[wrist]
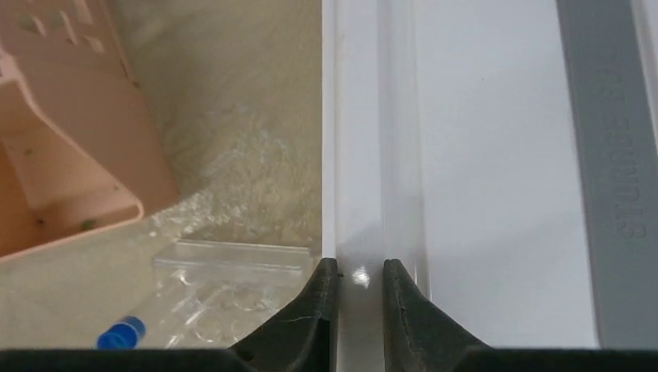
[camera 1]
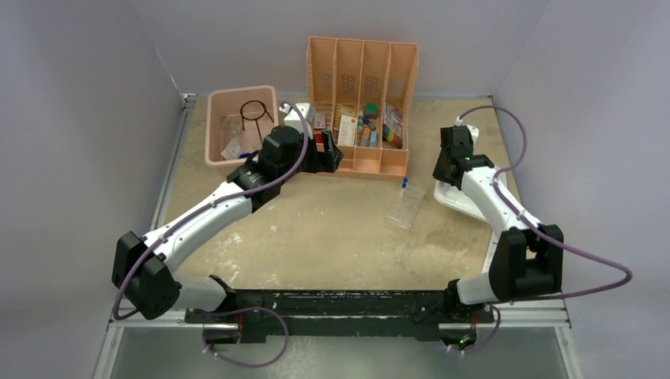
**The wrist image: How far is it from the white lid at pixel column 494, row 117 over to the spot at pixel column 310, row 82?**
10.1 centimeters

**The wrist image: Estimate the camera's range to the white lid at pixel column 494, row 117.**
19.1 centimeters

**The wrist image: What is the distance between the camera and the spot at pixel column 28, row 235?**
25.9 centimeters

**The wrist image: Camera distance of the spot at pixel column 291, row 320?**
9.3 centimeters

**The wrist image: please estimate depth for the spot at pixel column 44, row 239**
26.7 centimeters

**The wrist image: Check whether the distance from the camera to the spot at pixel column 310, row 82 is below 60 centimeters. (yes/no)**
Yes

